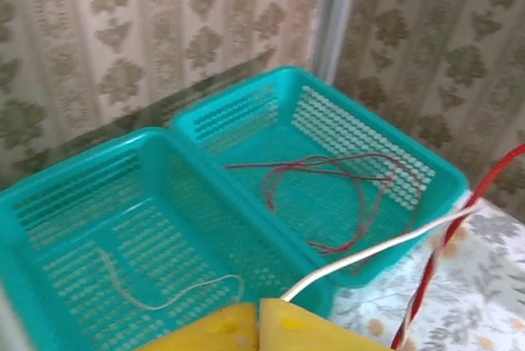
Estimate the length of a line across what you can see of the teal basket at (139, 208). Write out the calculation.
Physical size ≈ 26.1 cm
Edge pixels: (13, 301), (238, 197)
Apparent size = sqrt((238 - 13)^2 + (301 - 197)^2) = 248 px
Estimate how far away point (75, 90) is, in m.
0.570
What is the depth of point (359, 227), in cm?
66.0
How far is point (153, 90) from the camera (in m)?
0.664
